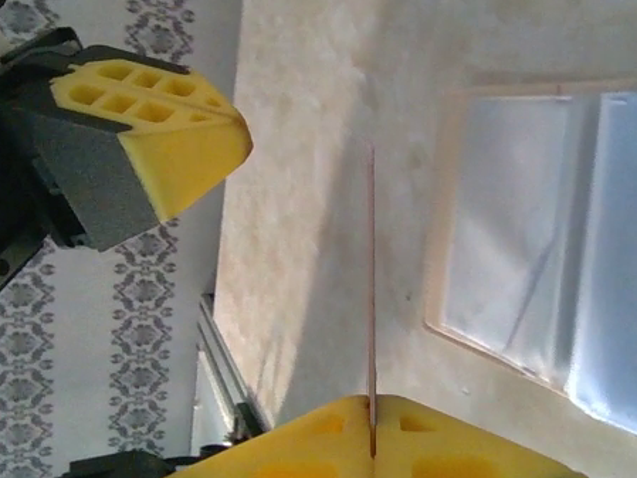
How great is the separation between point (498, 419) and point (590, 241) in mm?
87

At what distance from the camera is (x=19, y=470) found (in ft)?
2.353

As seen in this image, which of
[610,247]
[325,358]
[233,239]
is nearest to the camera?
[610,247]

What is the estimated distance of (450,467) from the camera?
7.1 cm

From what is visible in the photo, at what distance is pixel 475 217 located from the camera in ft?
0.748

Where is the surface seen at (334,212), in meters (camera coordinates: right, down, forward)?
(0.010, -0.017, 0.359)

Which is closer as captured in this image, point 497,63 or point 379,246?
point 497,63

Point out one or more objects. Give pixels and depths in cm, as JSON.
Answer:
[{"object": "pockets", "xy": [620, 281], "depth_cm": 15.6}]

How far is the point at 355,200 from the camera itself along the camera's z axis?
0.331m

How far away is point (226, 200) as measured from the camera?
614 mm

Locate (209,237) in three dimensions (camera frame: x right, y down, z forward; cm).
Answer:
(-13.4, -0.2, 70.5)

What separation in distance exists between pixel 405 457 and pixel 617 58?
150 mm

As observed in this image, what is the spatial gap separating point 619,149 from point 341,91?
8.57 inches

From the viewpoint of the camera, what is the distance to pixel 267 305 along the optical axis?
0.482 m

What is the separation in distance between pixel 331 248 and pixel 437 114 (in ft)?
0.444

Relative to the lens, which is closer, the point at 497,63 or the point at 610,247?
the point at 610,247

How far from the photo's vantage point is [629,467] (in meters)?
0.162

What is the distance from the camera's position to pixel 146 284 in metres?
0.697
